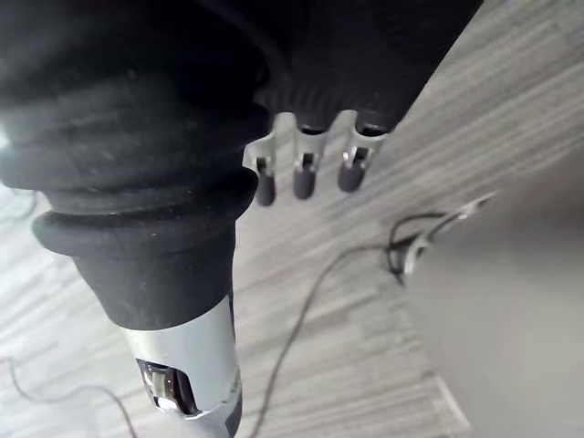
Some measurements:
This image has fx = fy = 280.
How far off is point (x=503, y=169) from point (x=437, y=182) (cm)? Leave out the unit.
10.1
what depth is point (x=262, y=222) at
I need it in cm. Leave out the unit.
61.4
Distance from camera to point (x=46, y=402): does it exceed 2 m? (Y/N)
N.
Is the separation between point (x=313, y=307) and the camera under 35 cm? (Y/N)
N.
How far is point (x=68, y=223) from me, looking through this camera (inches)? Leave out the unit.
2.5
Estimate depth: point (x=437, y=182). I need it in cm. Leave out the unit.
49.9
